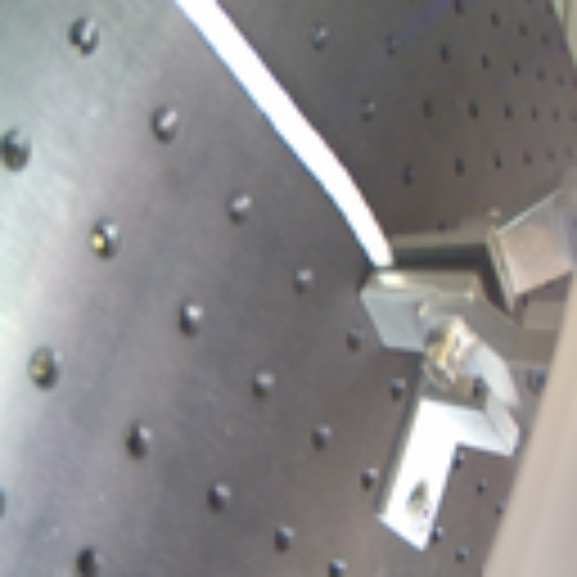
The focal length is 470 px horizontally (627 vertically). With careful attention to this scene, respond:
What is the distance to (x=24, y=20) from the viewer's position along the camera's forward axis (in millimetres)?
86

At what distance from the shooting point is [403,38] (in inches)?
6.24

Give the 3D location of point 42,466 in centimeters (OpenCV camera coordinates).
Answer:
(-5.1, 2.8, 8.8)

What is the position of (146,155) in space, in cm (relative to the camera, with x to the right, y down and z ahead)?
(-3.1, -2.3, 10.3)

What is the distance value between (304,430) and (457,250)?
2.22 inches

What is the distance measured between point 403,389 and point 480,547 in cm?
8.8

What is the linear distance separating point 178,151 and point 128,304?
2.9cm

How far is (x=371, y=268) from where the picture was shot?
0.147m

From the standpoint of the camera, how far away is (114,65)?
98 mm

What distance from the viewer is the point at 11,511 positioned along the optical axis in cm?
8.4

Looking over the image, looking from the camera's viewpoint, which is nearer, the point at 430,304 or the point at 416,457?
the point at 430,304

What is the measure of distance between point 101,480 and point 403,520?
0.104 metres

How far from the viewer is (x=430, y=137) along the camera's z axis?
16.7 centimetres

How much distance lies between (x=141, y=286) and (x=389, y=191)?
0.086 m

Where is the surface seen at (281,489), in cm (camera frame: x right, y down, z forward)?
(-0.1, 4.2, 12.6)

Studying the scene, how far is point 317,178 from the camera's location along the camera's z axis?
0.133 meters

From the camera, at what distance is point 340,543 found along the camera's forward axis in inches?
5.48

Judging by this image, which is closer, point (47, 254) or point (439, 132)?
point (47, 254)

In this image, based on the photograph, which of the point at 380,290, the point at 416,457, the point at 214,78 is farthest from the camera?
the point at 416,457

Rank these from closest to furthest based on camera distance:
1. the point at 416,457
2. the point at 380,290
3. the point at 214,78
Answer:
the point at 214,78, the point at 380,290, the point at 416,457

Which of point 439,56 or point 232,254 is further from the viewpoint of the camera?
point 439,56

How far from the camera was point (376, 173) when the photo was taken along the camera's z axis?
0.148 meters

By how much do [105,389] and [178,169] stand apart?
41 millimetres
